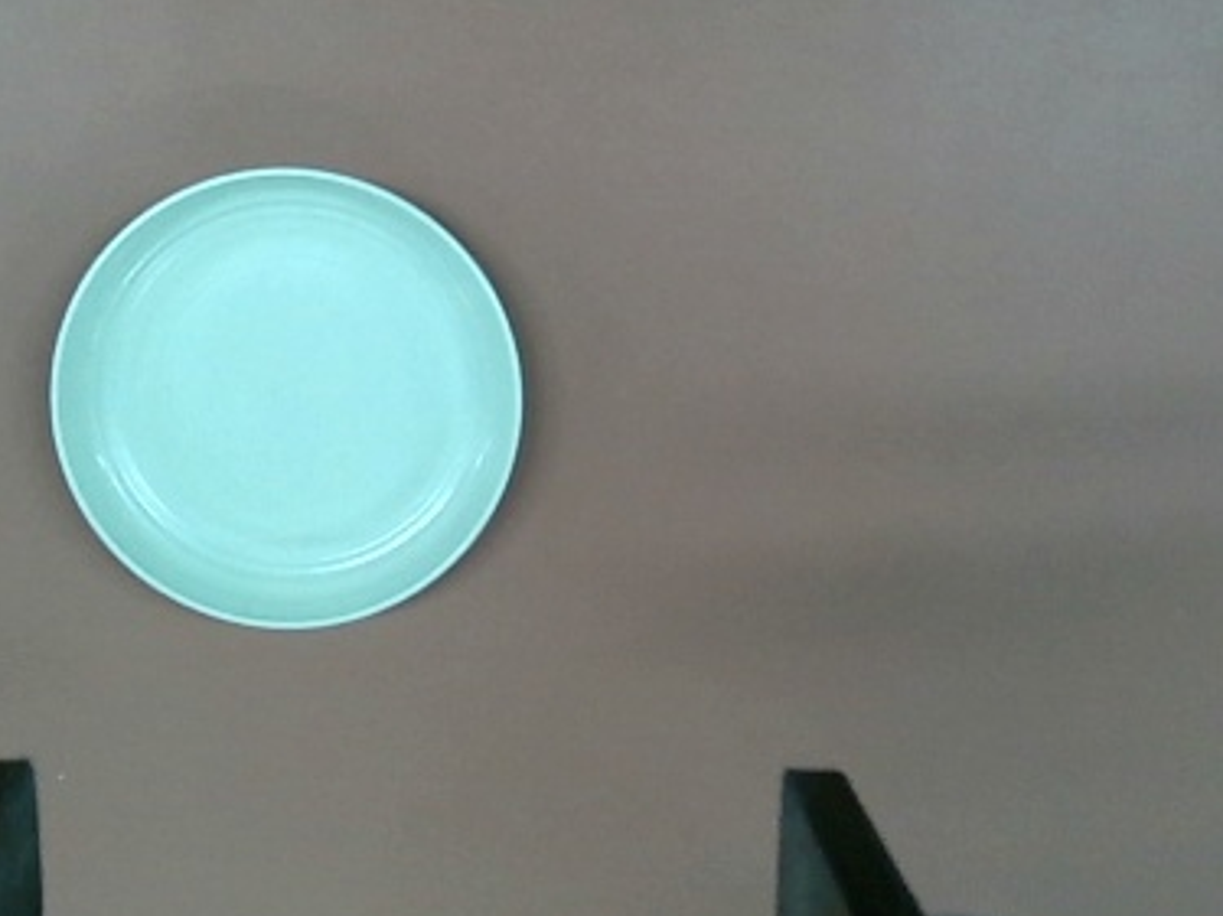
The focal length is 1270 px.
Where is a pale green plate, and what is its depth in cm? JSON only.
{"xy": [291, 402], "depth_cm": 55.5}
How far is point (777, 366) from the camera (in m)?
0.56
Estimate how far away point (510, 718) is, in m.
0.58
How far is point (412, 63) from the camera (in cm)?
54.1
